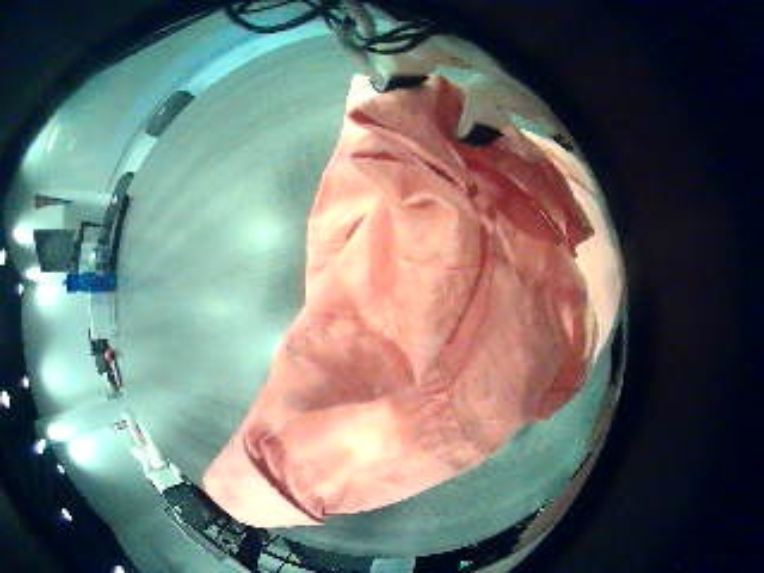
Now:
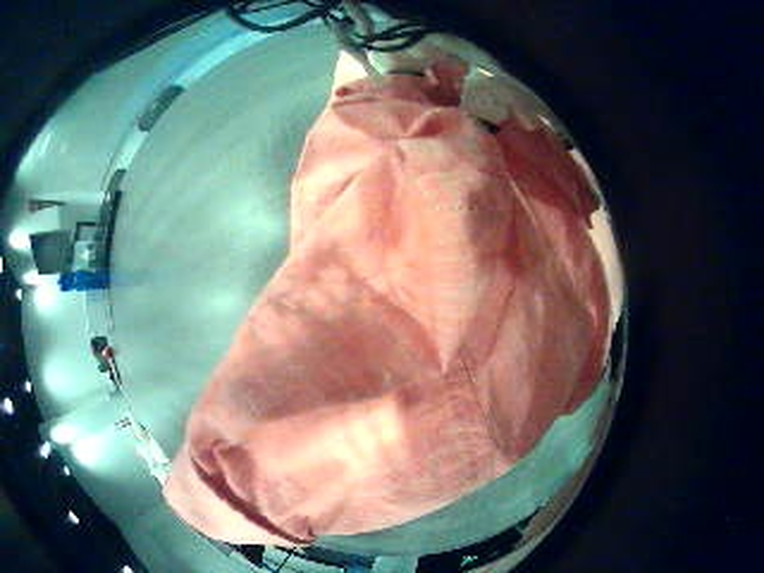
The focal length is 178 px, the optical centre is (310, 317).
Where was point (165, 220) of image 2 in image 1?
[175, 228]
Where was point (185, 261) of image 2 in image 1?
[195, 270]
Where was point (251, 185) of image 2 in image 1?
[264, 200]
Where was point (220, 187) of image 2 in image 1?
[233, 200]
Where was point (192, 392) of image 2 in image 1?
[195, 398]
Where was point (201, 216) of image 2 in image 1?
[213, 227]
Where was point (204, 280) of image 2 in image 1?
[214, 290]
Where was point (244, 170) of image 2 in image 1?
[257, 186]
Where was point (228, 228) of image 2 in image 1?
[240, 241]
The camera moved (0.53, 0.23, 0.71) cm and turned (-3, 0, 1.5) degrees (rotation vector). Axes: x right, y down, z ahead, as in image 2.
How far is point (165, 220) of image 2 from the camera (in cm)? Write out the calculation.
In image 1: (175, 228)
Lens distortion: too large to triangulate
Depth ≈ 17.1 cm
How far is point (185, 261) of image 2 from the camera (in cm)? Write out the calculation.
In image 1: (195, 270)
Lens distortion: too large to triangulate
Depth ≈ 15.4 cm
